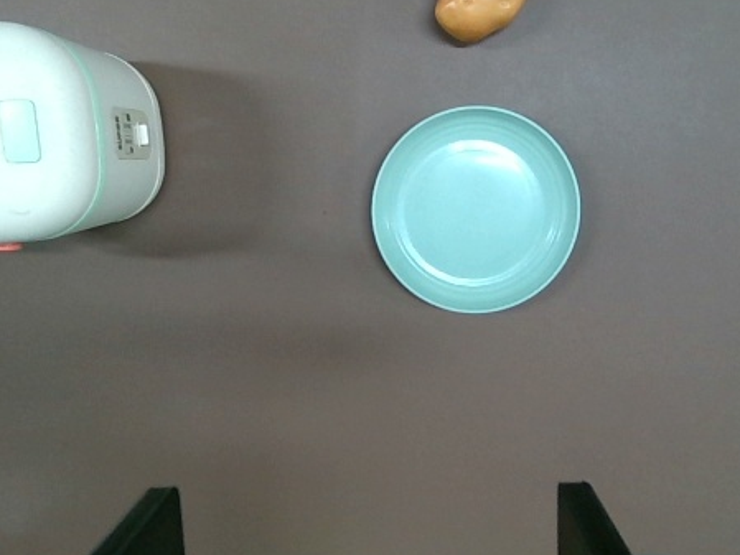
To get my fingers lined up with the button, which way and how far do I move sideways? 11 inches left
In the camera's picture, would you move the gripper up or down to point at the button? up
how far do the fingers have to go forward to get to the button around 12 inches
